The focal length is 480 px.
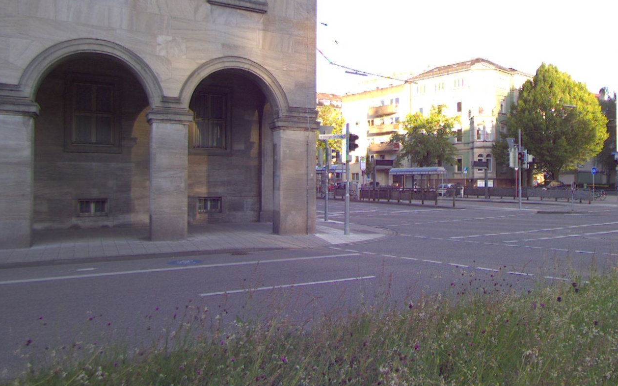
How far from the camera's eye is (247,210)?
18.2 m

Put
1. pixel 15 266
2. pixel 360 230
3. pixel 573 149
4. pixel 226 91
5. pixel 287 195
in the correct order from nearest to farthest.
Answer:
pixel 15 266, pixel 287 195, pixel 360 230, pixel 226 91, pixel 573 149

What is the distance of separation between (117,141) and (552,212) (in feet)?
60.2

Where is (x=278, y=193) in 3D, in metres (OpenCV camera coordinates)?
(-0.91, 0.01, 14.99)

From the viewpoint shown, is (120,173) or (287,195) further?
(120,173)

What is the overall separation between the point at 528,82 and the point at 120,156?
52.4 m

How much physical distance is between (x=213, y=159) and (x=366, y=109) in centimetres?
5988

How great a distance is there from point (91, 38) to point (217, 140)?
5.92 meters

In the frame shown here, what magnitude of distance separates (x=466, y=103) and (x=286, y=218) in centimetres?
5315

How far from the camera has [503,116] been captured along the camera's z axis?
63.5 m

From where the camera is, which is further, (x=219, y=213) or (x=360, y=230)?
(x=219, y=213)

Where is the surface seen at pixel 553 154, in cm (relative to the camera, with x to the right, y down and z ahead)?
(2863, -434, 5376)

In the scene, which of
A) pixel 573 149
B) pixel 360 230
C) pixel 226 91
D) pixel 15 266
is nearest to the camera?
pixel 15 266

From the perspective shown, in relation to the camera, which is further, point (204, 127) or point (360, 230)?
point (204, 127)

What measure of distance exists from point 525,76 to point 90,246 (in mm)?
56490

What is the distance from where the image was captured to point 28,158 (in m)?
12.8

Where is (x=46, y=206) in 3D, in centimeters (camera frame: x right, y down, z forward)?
(-786, 38, 1565)

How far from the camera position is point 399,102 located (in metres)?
71.5

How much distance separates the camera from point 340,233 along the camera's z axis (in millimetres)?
15043

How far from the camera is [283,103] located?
14.8 meters

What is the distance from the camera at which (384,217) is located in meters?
21.8

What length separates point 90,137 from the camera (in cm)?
1632

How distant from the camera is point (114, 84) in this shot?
1622cm
